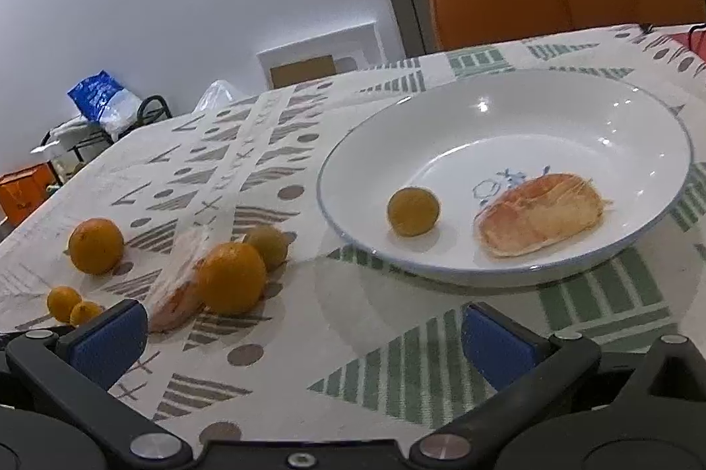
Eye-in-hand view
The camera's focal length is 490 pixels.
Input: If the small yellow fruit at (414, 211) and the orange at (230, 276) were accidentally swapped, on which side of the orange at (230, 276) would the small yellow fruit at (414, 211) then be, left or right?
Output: left
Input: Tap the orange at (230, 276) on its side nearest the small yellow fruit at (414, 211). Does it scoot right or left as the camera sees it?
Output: left
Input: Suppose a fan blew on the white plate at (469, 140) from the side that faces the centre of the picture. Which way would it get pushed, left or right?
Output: right
